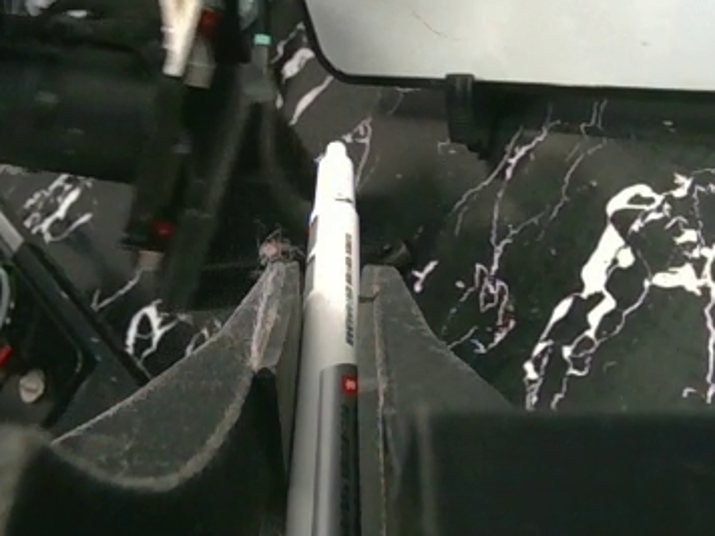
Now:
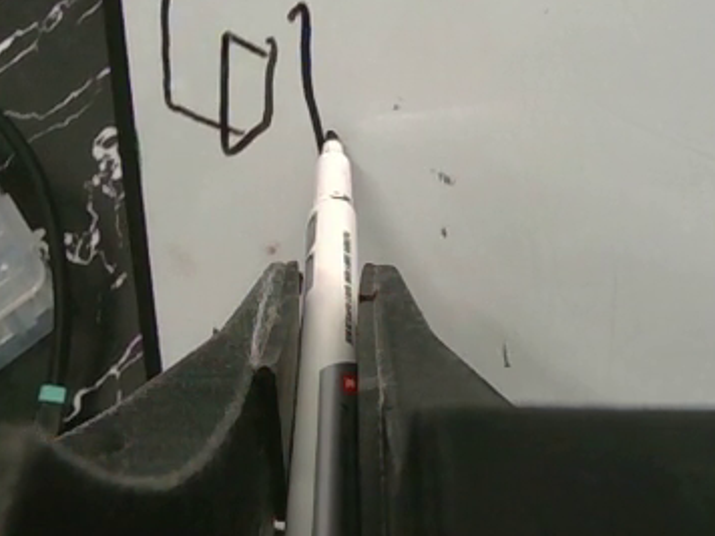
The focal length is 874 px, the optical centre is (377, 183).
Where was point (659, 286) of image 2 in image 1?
out of view
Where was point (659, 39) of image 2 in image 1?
out of view
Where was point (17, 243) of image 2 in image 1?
out of view
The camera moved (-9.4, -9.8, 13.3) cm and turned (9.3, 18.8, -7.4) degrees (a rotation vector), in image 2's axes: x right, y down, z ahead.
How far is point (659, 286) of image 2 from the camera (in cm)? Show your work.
Match in image 1: out of view, so can't triangulate
Estimated depth ≈ 19.0 cm
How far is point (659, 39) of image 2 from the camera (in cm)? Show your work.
Match in image 1: out of view, so can't triangulate
Estimated depth ≈ 17.3 cm
